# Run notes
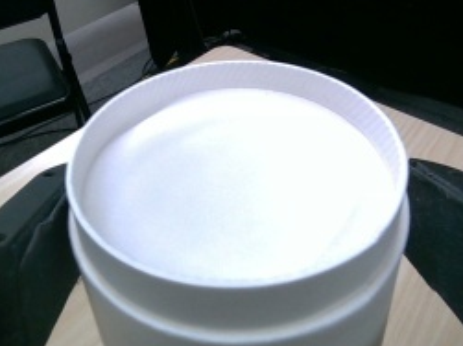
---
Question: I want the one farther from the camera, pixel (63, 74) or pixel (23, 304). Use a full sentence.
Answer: Checking pixel (63, 74) against pixel (23, 304), the farther from the camera turns out to be pixel (63, 74).

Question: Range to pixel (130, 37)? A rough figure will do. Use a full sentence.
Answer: From the lens, pixel (130, 37) is about 1785 millimeters away.

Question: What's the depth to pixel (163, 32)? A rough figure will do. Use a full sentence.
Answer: Relative to the camera, pixel (163, 32) sits at a depth of 1458 millimeters.

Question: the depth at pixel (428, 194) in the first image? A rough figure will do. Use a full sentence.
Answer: Pixel (428, 194) in the first image has a depth from the camera of 87 millimeters.

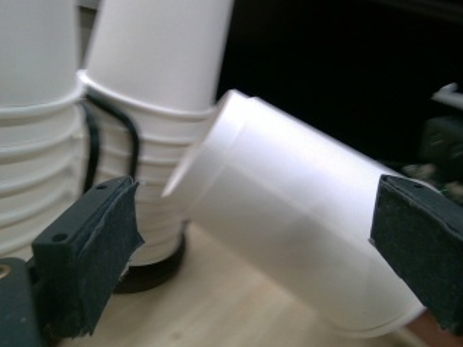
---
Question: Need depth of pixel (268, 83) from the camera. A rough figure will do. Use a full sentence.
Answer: Measured from the camera, pixel (268, 83) is 1209 millimeters away.

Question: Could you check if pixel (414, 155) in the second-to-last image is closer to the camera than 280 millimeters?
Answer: no

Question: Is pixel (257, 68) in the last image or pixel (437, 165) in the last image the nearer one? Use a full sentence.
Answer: In the comparison between pixel (257, 68) in the last image and pixel (437, 165) in the last image, the closer to the camera is pixel (437, 165) in the last image.

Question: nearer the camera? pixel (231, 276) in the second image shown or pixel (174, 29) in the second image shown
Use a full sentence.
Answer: Looking at pixel (231, 276) in the second image shown and pixel (174, 29) in the second image shown, the camera sits closer to pixel (174, 29) in the second image shown.

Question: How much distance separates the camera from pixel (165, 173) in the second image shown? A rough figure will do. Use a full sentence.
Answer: The camera sees pixel (165, 173) in the second image shown at a depth of 200 millimeters.

